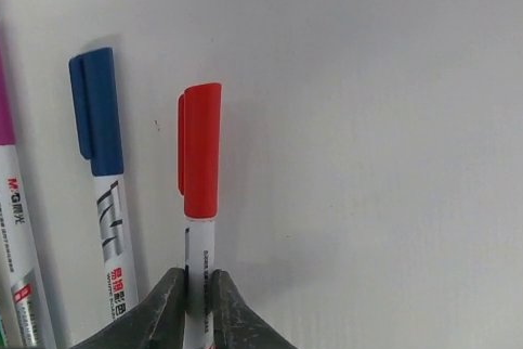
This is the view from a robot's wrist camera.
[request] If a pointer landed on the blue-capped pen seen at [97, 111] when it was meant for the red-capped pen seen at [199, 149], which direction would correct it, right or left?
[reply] right
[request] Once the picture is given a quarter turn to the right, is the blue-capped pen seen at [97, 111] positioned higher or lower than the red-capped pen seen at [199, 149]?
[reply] higher
